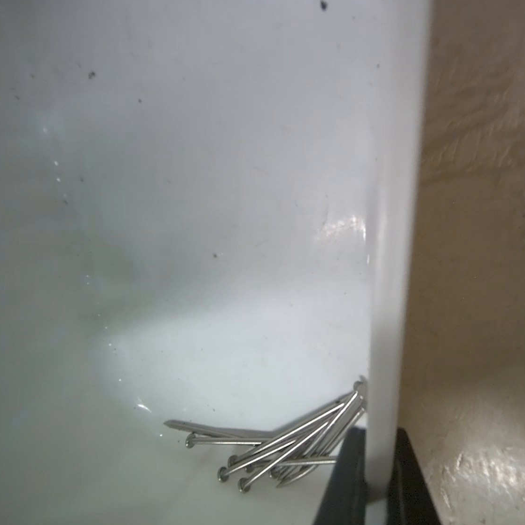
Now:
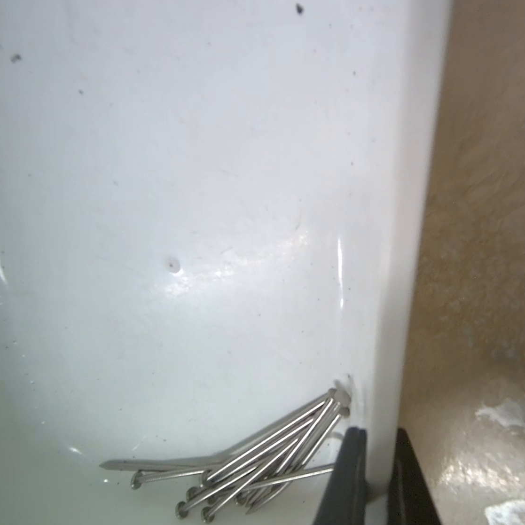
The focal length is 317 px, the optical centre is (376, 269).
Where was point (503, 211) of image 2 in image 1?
out of view
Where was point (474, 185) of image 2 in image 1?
out of view
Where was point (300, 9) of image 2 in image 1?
moved
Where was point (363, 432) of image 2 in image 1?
on the gripper
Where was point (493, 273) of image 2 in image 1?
out of view
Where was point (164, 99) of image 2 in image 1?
out of view
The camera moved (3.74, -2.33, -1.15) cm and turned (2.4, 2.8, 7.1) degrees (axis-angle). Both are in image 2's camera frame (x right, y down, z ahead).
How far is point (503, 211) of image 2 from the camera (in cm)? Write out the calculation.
Same point in image 1: out of view, so can't triangulate
Estimated depth: about 11.6 cm
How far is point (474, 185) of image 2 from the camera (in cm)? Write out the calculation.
Same point in image 1: out of view, so can't triangulate
Estimated depth: about 11.9 cm
